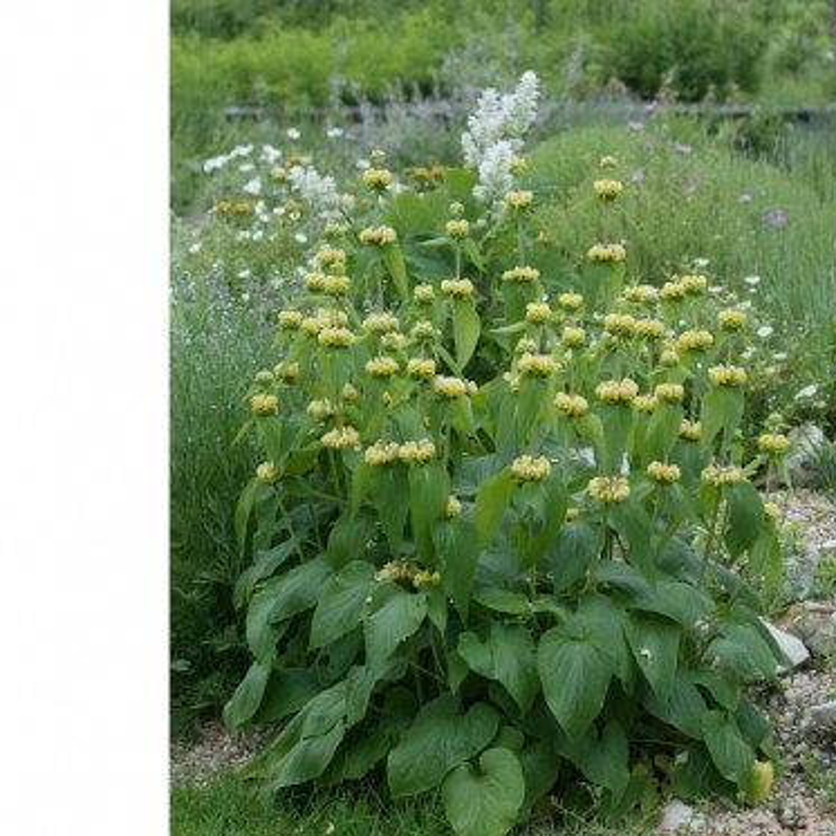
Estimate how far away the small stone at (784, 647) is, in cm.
418.0
